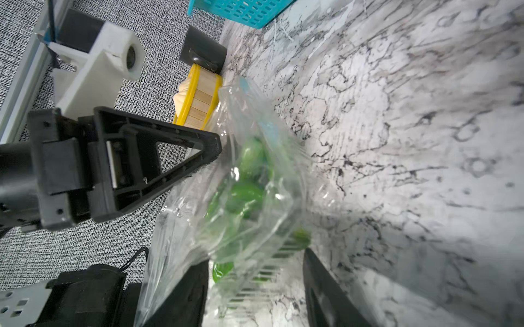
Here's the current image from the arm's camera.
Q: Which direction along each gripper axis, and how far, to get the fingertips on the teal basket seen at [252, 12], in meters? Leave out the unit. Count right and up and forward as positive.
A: -0.007, +0.143, +0.251
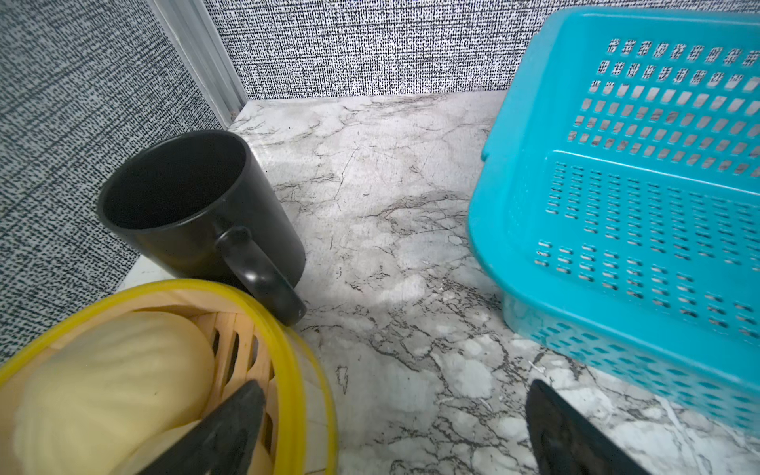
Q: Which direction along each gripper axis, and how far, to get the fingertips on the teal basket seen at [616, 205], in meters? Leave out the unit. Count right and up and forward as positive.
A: +0.197, +0.011, +0.154
